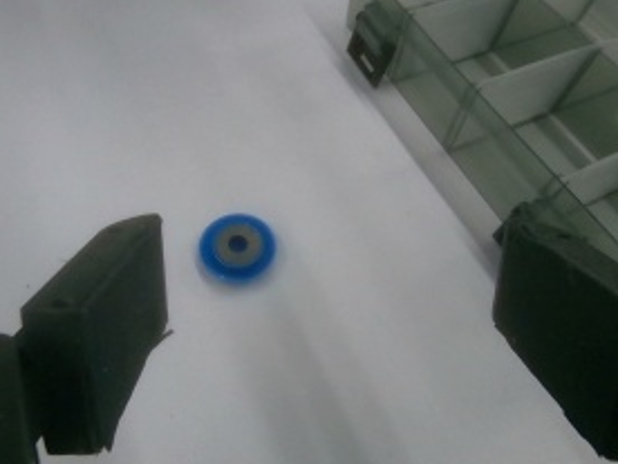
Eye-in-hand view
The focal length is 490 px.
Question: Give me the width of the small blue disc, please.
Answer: 2.8 cm

